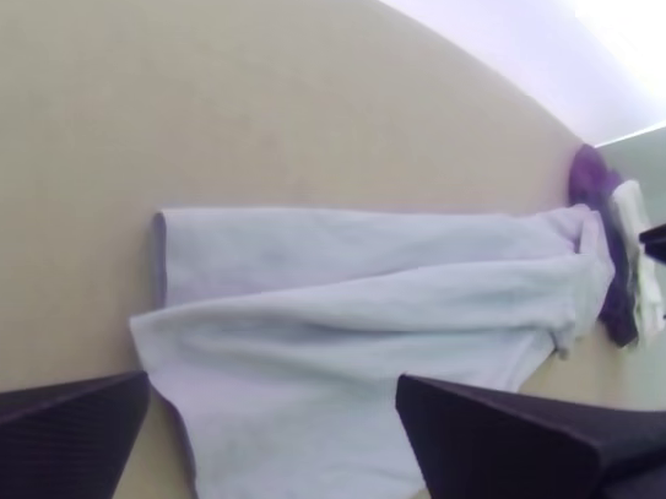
> how far away is point (139, 12) from the camera in this shot
(in cm) Reply in plain English.
The depth is 22.2 centimetres.
> Determine the distance from point (248, 410) to point (120, 1). (in cm) Reply in plain English.
Estimated: 26.6 centimetres.
> Between point (521, 10) and point (139, 12), what's the distance (cm)? Reply in plain English.
Approximately 58.2 centimetres.
> How far is point (188, 321) to point (250, 141) (cm)? Reply in plain English.
About 12.0 centimetres.
> What distance separates point (188, 321) from the camera (cm)? Reply in plain English.
Approximately 19.7 centimetres.
